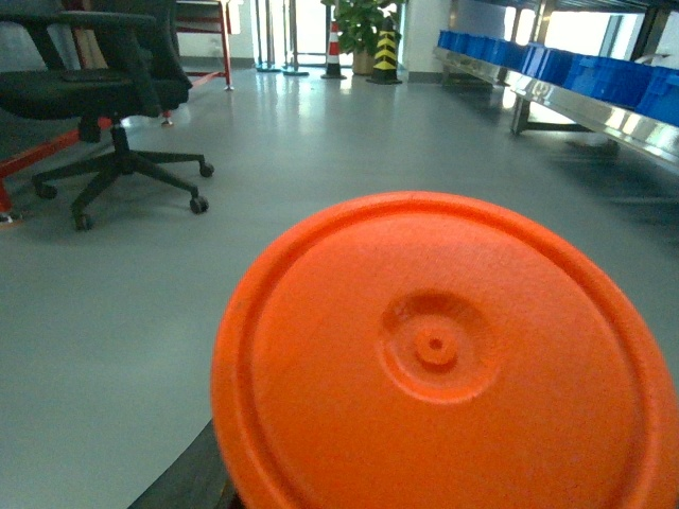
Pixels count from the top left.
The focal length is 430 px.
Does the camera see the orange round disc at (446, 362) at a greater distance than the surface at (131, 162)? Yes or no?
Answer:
No.
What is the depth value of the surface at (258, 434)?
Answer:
The estimated depth of the surface at (258, 434) from the camera is 67mm.
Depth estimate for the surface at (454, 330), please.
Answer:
In this image, the depth of the surface at (454, 330) is roughly 72mm.
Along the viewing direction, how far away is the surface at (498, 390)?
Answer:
The distance from the camera to the surface at (498, 390) is 68mm.
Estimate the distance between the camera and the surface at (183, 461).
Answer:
Along the camera's viewing axis, the surface at (183, 461) is 77mm out.
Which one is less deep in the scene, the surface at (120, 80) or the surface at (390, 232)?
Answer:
When the surface at (120, 80) and the surface at (390, 232) are compared by distance to the camera, the closer is the surface at (390, 232).
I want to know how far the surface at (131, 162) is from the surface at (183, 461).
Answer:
The Euclidean distance from the surface at (131, 162) to the surface at (183, 461) measures 1697mm.
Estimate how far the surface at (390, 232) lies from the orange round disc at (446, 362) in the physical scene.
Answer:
The vector from the orange round disc at (446, 362) to the surface at (390, 232) has a length of 23mm.
